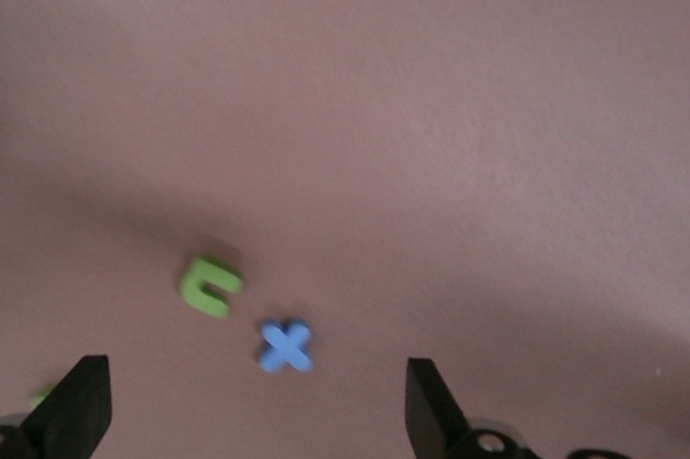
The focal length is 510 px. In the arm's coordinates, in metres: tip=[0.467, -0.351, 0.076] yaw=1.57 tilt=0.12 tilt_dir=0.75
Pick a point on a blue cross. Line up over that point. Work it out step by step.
Blue cross: pixel (288, 347)
Going straight down, the gripper lands at: (254, 294)
Error right in the picture ~ 0.016 m
Error up in the picture ~ -0.026 m
Picture right, in the arm's axes = (cos(yaw), sin(yaw)) = (cos(1.57), sin(1.57)) = (0.001, 1.000)
Picture up, in the arm's axes = (-sin(yaw), cos(yaw)) = (-1.000, 0.001)
Move = error right * picture right + error up * picture up = 0.016 * (0.001, 1.000) + (-0.026) * (-1.000, 0.001) = (0.026, 0.016) m
Target = tip + move = (0.467, -0.351) + (0.026, 0.016) = (0.493, -0.335) m
Length of the move = sqrt(0.026**2 + 0.016**2) = 0.031 m
Lined up to begin with (within 0.02 m)? 0.031 >= 0.02, so no
